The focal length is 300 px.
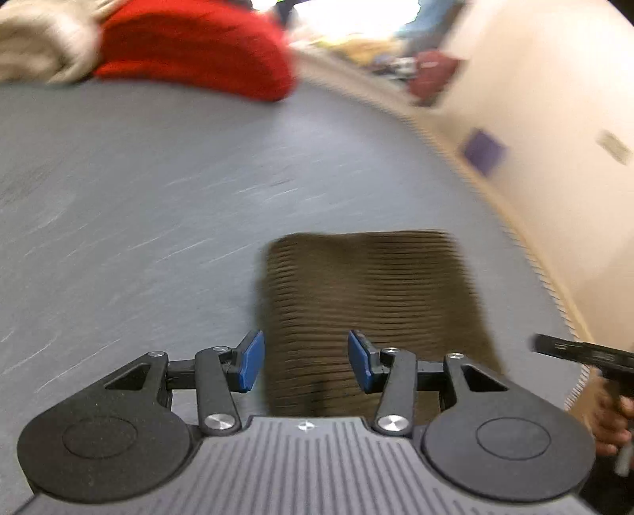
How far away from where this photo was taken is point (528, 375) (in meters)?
0.478

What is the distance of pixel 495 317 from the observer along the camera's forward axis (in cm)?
55.0

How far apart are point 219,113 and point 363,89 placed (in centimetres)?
98.7

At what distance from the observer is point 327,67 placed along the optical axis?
1183 mm

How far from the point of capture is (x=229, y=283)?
346mm

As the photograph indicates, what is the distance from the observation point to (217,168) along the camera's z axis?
49.0 cm

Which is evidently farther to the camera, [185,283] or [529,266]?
[529,266]

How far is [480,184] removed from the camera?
1113mm

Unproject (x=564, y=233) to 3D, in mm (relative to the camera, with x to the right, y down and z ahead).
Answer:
(1244, -176, 1067)

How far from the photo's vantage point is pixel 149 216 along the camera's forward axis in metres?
0.359

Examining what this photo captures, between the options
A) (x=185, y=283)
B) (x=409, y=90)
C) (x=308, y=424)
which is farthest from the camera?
(x=409, y=90)

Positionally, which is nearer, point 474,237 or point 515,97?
point 474,237

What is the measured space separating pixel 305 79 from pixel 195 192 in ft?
3.670

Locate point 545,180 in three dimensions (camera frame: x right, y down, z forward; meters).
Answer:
(1.200, -0.462, 1.131)

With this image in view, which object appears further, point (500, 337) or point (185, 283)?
point (500, 337)

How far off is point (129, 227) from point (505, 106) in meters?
1.858

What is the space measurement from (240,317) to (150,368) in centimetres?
23.9

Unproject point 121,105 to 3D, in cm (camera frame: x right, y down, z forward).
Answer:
(-45.5, -39.1, 51.6)

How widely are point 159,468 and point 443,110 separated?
1904 millimetres

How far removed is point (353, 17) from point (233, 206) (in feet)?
5.173

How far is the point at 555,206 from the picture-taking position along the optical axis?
1095 mm

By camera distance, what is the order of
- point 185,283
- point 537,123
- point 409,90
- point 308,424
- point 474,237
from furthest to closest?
point 409,90 → point 537,123 → point 474,237 → point 185,283 → point 308,424

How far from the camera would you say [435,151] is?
4.107 ft
